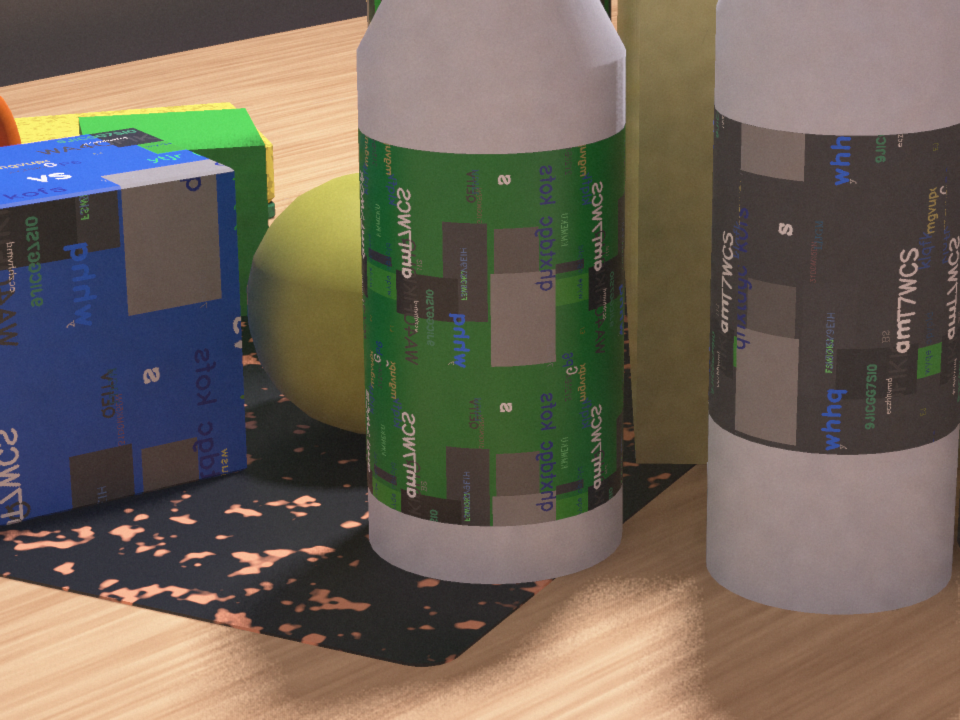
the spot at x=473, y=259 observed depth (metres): 0.581
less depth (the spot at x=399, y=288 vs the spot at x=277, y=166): spot at x=399, y=288
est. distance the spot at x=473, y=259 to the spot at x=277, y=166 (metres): 0.441
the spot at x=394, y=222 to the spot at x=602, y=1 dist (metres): 0.208
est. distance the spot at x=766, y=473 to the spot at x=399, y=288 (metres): 0.096
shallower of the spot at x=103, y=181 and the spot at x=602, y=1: spot at x=103, y=181
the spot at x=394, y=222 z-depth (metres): 0.588
